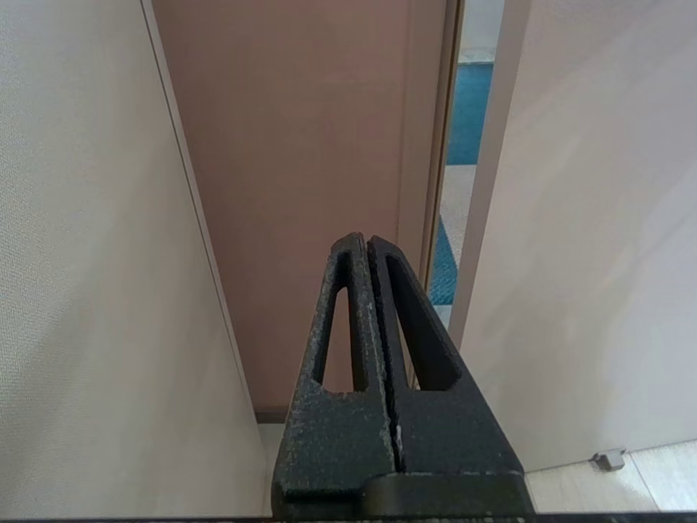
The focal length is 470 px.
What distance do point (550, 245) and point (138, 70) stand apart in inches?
19.47

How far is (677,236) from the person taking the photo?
603 millimetres

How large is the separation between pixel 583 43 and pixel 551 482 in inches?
30.66

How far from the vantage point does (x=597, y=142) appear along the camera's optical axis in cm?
50.6

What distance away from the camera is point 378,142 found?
617 mm

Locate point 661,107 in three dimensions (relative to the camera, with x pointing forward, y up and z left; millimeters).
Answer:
(489, 156, -316)

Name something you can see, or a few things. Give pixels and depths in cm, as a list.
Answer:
- door stop [609, 458]: 88.8 cm

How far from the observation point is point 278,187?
0.638m

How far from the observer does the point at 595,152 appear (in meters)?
0.513

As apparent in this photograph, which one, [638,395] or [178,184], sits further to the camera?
[638,395]

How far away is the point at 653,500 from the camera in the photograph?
855mm

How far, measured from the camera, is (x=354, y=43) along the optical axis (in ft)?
1.790

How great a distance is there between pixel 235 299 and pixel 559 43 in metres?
0.550

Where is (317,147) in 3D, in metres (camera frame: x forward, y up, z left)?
(0.612, 0.148, 0.040)

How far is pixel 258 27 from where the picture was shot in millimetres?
524

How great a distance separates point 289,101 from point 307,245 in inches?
8.54
